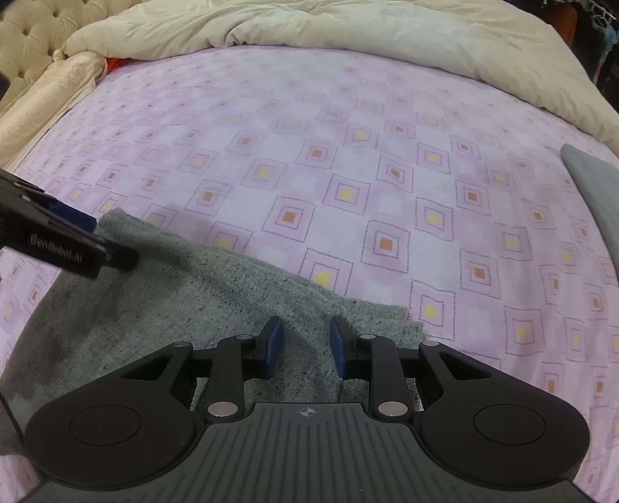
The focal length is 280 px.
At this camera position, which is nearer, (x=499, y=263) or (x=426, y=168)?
(x=499, y=263)

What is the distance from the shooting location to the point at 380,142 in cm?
26.1

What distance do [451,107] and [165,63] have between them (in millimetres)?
587

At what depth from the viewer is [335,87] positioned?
33.3 centimetres

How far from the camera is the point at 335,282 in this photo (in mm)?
184

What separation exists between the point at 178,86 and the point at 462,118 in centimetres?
43.4

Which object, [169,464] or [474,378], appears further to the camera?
[474,378]

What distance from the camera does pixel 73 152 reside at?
0.307m

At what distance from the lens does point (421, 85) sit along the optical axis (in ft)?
1.121

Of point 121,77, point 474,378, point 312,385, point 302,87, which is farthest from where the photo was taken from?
point 121,77

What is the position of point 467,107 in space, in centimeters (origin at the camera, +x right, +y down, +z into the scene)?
(22.7, -21.2, 31.1)

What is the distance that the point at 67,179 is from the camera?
0.271m

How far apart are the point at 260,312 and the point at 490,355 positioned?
0.147m

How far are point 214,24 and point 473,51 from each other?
1.795 feet

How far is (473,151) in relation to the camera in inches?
10.06

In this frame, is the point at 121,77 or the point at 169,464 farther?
the point at 121,77

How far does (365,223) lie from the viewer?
0.682 ft

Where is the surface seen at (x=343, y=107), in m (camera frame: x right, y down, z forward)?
(0.045, -0.178, 0.300)

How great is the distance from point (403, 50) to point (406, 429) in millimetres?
550

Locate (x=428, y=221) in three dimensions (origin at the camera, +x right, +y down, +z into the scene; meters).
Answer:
(0.096, -0.029, 0.207)

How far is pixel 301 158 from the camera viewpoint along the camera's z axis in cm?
25.0

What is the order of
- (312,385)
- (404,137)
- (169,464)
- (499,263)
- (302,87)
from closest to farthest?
(169,464)
(312,385)
(499,263)
(404,137)
(302,87)

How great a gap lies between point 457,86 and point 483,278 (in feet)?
1.165
